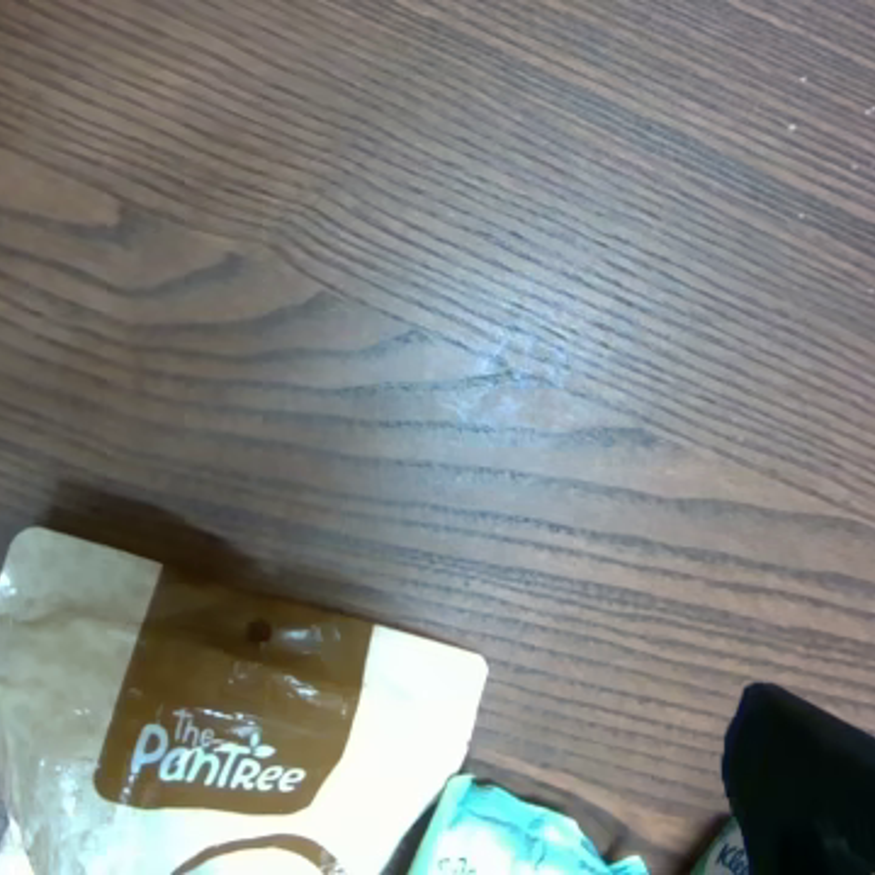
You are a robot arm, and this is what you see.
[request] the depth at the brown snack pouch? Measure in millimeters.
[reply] Approximately 227 mm.
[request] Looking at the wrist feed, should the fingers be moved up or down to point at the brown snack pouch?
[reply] Down.
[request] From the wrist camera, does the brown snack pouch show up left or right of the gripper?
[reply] Left.
